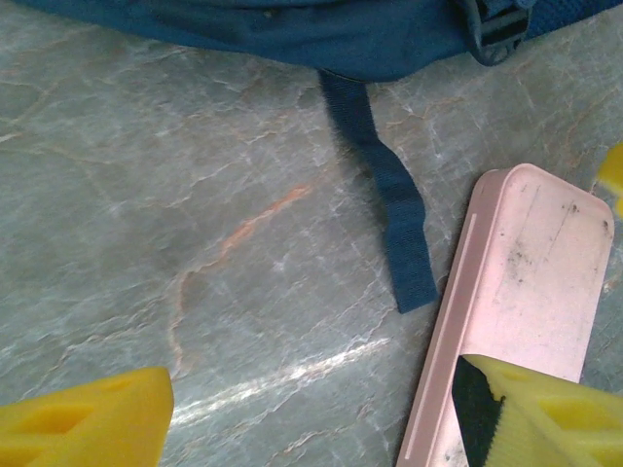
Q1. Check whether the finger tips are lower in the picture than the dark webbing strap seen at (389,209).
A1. Yes.

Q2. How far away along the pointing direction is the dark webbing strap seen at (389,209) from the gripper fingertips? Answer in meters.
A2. Depth-wise, along the approach, the dark webbing strap seen at (389,209) lies in front of the fingers by 0.109 meters.

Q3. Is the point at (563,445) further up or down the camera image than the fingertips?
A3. In the camera image, the point at (563,445) appears further down.

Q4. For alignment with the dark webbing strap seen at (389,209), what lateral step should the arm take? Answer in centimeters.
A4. The TCP must translate sideways to align with the dark webbing strap seen at (389,209), by 3.9 centimeters to the right.

